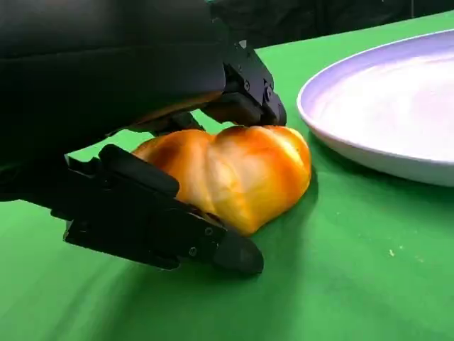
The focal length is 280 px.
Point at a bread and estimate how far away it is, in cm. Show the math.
Pixel: (243, 175)
Edge pixels: (220, 132), (227, 222)
Apparent span = √((227 − 220)² + (222 − 132)²) = 90 px
Physical span ≈ 4.3 cm
Depth = focal length × physical span ÷ apparent span = 280 × 4.3 ÷ 90 = 13.4 cm
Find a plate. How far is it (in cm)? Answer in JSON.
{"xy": [379, 106], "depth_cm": 20.7}
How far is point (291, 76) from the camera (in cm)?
33.7
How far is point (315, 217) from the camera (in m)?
0.136
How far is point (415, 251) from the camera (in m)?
0.107
